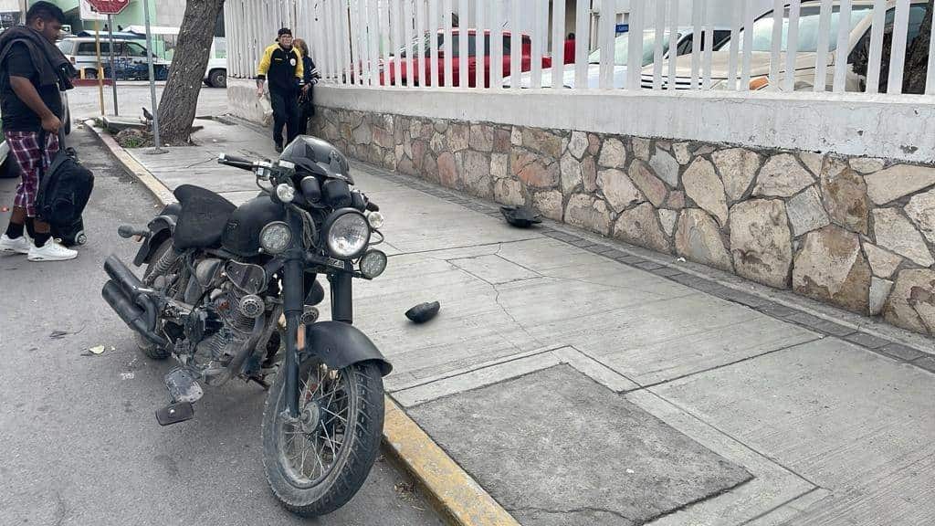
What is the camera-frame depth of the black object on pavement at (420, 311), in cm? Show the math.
Opposite edges: (406, 318), (440, 302)
Physical size parallel to the image plane ~ 23.1 cm
Apparent size = sqrt((440 - 406)**2 + (318 - 302)**2) = 38 px
Focal length ~ 770 px
Depth = focal length * physical size / apparent size = 770 * 23.1 / 38 = 468.1 cm
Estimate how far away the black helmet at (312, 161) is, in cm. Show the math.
Opposite edges: (282, 152), (354, 182)
Physical size parallel to the image plane ~ 31.3 cm
Apparent size = sqrt((354 - 282)**2 + (182 - 152)**2) = 78 px
Depth = focal length * physical size / apparent size = 770 * 31.3 / 78 = 309.0 cm
